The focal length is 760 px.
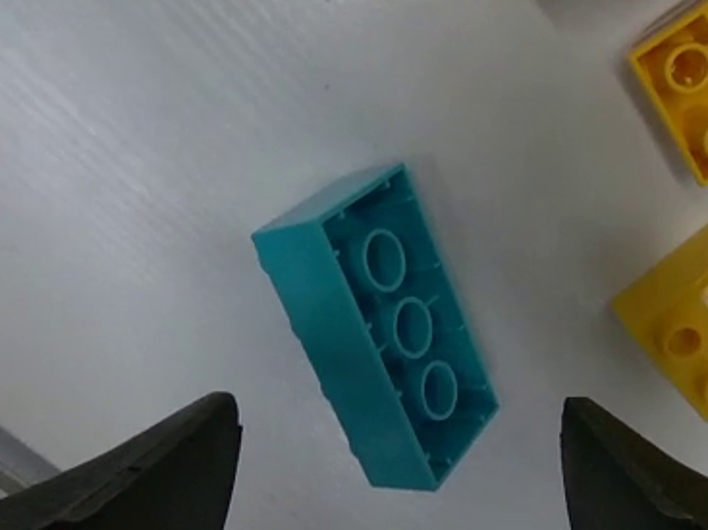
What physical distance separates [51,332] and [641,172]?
0.15m

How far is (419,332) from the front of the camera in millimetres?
156

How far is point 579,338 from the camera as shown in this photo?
0.18 meters

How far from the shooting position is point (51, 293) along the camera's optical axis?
0.19 meters

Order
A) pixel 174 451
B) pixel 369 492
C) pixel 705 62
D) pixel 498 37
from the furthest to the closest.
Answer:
1. pixel 369 492
2. pixel 498 37
3. pixel 705 62
4. pixel 174 451

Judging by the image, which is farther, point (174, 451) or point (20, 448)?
point (20, 448)

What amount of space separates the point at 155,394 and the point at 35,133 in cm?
6.7

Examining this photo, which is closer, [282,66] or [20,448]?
[282,66]

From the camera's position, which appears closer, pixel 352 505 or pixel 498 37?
pixel 498 37

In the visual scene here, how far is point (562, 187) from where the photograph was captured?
17.0cm

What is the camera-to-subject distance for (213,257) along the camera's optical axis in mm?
182

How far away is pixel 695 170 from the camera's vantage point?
149mm

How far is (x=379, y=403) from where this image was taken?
5.89 inches

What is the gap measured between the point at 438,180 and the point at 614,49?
0.05 meters

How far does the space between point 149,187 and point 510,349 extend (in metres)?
0.09

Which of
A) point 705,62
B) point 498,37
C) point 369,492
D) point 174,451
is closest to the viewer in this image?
point 174,451

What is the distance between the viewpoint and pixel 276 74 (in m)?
0.17

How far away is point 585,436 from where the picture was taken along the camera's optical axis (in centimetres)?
11.9

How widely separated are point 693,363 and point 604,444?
2.56 inches

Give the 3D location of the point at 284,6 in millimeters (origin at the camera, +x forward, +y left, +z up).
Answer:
(163, 14, 54)

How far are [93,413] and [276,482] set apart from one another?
50 millimetres

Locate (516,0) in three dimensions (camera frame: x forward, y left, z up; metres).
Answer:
(0.159, -0.034, 0.055)

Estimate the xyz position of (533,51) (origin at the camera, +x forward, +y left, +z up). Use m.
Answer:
(0.161, -0.038, 0.046)
